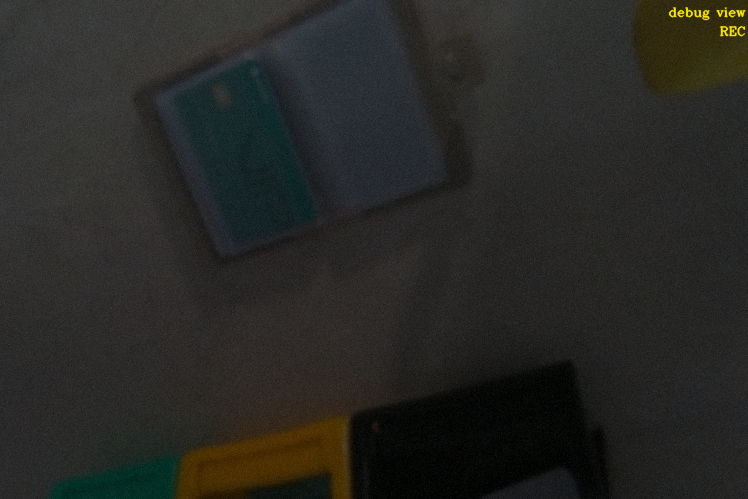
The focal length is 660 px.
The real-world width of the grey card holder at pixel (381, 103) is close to 102 mm.
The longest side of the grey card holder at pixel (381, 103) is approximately 168 mm.
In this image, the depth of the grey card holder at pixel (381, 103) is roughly 317 mm.
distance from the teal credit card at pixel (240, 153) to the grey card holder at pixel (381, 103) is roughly 78 mm
